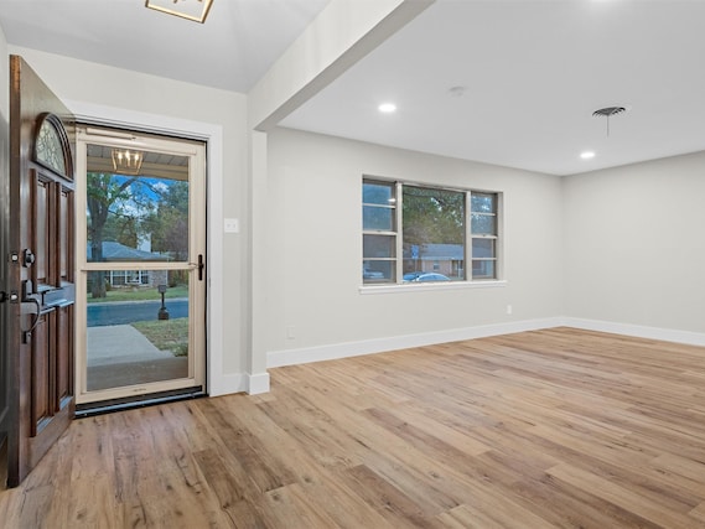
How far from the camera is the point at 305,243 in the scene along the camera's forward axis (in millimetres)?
4559

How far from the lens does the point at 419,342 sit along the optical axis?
5306mm

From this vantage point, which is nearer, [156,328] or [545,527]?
[545,527]

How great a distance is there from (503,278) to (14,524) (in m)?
5.83

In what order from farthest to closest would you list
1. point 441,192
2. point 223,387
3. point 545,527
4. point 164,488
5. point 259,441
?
point 441,192 → point 223,387 → point 259,441 → point 164,488 → point 545,527

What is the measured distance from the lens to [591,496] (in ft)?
6.32

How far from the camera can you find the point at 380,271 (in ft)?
17.2

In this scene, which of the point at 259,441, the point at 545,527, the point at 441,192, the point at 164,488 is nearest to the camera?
the point at 545,527

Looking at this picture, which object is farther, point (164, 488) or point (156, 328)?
point (156, 328)

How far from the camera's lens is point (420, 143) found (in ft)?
16.2

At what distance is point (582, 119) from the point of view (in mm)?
4050

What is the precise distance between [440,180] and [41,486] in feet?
16.1

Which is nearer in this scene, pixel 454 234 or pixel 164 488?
pixel 164 488

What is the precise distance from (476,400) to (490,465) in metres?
1.06

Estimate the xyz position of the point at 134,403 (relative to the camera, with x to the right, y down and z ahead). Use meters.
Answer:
(-1.64, 1.04, 3.20)

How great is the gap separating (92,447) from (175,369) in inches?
46.5

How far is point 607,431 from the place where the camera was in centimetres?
264

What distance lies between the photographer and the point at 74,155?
118 inches

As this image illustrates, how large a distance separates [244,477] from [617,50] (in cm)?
344

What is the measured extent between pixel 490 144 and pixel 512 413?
3235 millimetres

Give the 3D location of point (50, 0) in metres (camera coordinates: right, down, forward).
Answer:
(-1.64, -1.43, 2.32)

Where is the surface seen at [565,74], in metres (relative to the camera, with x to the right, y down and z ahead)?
(1.60, -1.42, 3.09)

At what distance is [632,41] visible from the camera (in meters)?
2.60
